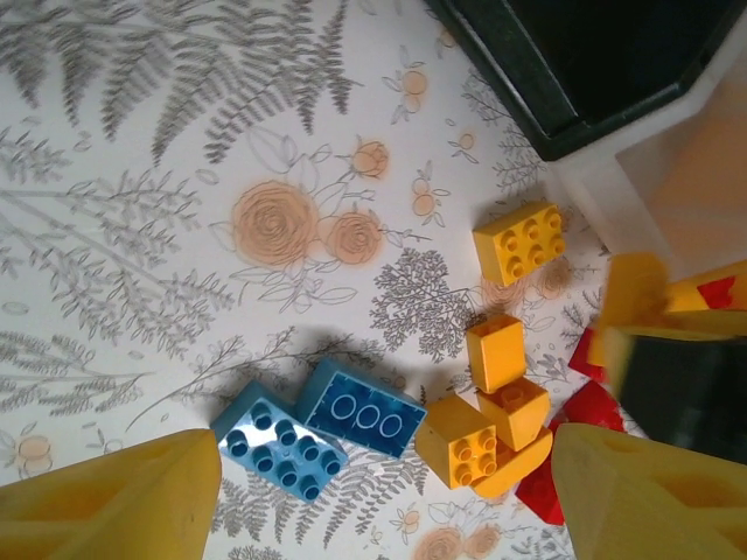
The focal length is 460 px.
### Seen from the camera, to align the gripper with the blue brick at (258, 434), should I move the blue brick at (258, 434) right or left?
right

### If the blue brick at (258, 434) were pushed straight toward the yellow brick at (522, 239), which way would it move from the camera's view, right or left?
right

